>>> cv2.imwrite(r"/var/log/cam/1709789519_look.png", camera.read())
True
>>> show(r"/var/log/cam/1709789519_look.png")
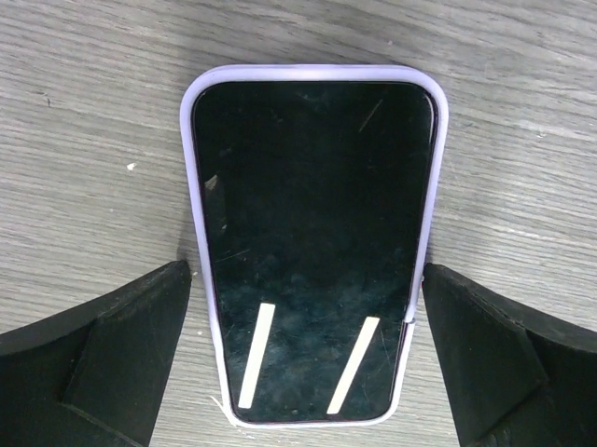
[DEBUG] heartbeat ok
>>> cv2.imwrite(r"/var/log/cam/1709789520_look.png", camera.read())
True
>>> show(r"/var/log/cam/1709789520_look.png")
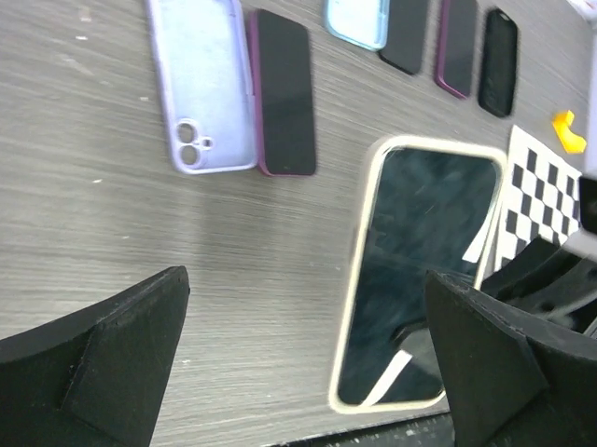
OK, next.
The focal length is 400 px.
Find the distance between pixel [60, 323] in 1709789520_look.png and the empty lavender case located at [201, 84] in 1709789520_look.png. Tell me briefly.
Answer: Around 28.1 cm.
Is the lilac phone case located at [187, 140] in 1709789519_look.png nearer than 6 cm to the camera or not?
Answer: no
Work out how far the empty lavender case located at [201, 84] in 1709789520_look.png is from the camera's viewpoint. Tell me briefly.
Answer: Estimated at 33.4 cm.
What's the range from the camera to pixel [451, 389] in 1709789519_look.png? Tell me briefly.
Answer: The camera is 12.0 cm from pixel [451, 389] in 1709789519_look.png.
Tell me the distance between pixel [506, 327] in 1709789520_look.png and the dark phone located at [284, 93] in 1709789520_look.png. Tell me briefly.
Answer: Approximately 32.6 cm.
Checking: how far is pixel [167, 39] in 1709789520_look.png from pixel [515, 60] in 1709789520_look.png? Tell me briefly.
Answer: Around 52.7 cm, point to point.
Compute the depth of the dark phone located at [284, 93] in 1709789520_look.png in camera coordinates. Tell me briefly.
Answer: 37.2 cm or so.
